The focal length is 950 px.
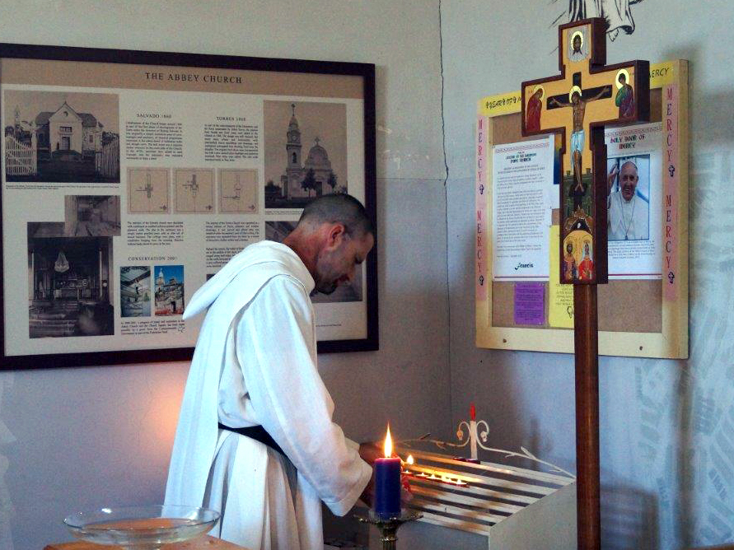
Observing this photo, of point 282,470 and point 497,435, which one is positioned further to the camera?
point 497,435

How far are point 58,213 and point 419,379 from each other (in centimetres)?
150

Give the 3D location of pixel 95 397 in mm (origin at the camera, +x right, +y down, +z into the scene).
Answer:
(-924, 417, 3267)

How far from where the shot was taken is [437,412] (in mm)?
3819

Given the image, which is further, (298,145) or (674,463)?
(298,145)

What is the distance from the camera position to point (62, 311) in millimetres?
3212

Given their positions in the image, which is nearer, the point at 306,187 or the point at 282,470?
the point at 282,470

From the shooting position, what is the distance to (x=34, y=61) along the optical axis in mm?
3182

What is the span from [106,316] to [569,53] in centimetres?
175

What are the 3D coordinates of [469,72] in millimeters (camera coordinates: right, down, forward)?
(395, -775, 3653)

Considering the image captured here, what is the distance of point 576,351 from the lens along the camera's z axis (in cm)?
265

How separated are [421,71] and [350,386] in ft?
4.16

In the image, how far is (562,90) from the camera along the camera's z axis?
2649 millimetres

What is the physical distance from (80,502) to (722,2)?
101 inches

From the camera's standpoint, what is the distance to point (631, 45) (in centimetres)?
297

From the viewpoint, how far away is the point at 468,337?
3.71 m

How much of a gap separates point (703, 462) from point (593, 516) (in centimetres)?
39

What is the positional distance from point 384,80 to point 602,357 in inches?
54.6

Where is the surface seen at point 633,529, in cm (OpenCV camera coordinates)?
(83, 80, 298)

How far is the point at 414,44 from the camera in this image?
375 centimetres

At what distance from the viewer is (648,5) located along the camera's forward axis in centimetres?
290
